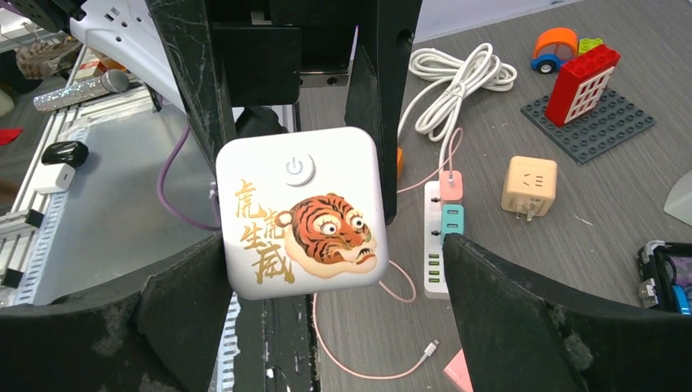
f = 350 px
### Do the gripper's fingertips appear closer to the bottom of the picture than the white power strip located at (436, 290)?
no

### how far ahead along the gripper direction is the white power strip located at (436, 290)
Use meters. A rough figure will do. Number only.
0.10

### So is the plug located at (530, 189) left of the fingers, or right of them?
right

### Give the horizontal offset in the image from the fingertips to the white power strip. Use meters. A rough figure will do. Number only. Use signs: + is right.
0.11

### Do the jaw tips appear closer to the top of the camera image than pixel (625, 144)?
no

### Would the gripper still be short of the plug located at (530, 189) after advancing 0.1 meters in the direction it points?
yes

